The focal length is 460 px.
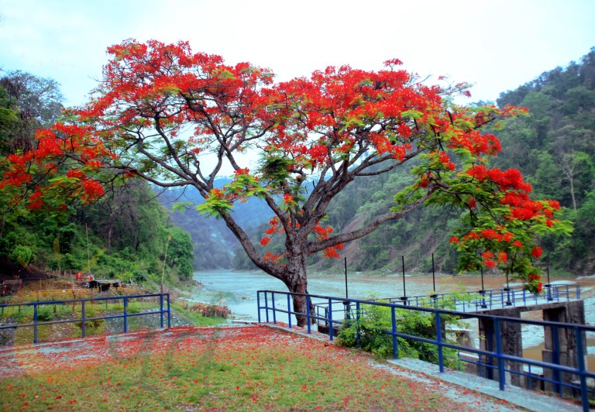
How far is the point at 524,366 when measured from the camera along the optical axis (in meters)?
21.5

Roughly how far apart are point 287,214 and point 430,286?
34.6m

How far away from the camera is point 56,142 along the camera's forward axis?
1112cm

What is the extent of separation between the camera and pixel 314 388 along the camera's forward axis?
5734mm

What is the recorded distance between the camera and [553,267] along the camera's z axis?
47344 millimetres

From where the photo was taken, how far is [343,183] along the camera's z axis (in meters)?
13.2

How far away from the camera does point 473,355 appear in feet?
61.0

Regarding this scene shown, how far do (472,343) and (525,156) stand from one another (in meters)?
45.3

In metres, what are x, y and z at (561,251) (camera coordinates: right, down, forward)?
(27.06, 4.65, 47.31)

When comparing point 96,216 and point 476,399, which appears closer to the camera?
point 476,399

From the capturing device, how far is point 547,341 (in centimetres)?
2097

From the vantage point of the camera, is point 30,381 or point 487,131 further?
point 487,131

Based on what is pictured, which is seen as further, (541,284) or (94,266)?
(94,266)

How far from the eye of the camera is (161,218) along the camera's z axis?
179ft

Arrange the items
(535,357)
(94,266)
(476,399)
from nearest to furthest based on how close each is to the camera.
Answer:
(476,399), (535,357), (94,266)

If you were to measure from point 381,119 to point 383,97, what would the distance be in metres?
0.70

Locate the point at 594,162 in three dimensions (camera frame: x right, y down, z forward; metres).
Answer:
(33.07, -4.87, 51.34)

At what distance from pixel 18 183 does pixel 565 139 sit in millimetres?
58749

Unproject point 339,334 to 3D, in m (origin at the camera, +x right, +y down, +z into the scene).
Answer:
(0.80, 2.44, 8.79)

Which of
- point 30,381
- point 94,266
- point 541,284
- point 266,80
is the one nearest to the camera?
point 30,381

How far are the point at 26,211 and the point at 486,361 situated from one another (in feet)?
51.0

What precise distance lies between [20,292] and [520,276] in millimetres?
24227

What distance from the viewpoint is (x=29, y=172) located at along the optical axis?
1121 centimetres
